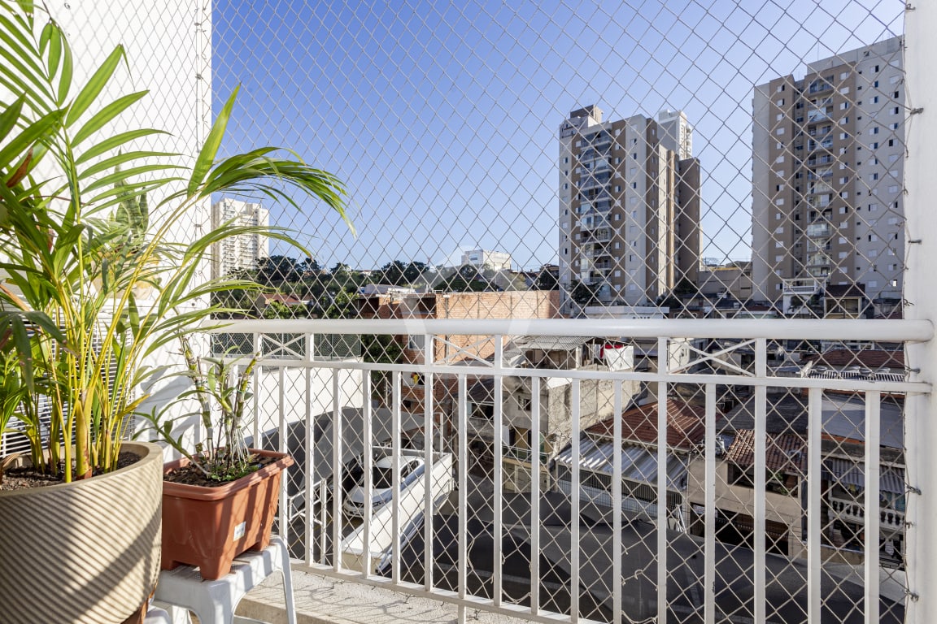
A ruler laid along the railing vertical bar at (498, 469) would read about 0.85 metres.
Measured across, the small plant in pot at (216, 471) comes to 0.36 metres.
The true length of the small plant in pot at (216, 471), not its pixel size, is 0.61 metres.
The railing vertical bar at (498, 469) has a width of 0.03 metres.
